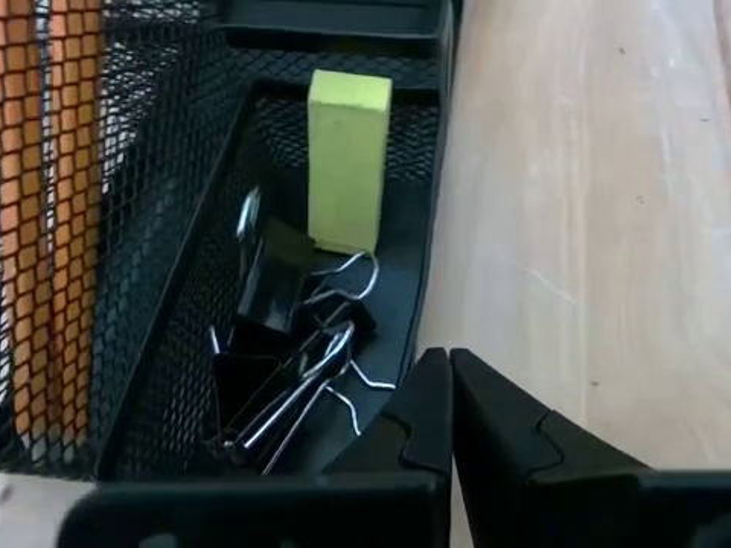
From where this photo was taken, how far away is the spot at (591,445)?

about 0.062 metres

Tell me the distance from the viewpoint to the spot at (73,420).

about 0.123 metres

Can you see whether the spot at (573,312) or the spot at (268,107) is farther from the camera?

the spot at (268,107)

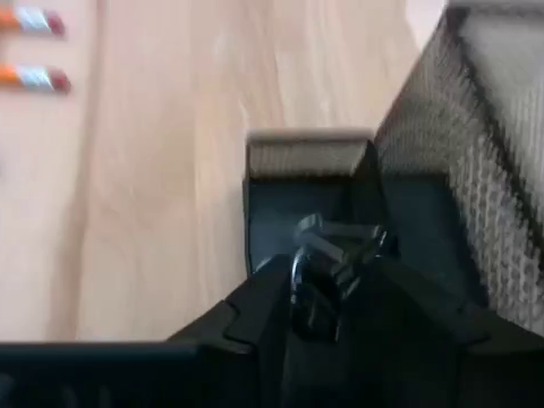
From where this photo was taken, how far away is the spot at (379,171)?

about 0.160 metres

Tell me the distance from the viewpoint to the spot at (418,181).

about 0.177 metres

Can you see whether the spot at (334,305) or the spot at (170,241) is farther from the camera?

the spot at (170,241)

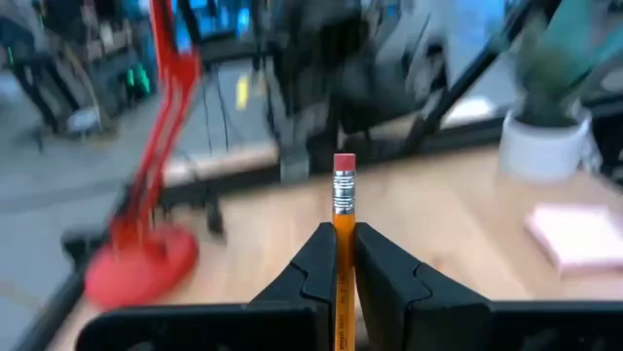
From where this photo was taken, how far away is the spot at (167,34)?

about 0.336 metres

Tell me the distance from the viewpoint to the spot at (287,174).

about 0.531 metres

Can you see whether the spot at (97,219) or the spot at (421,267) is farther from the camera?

the spot at (97,219)

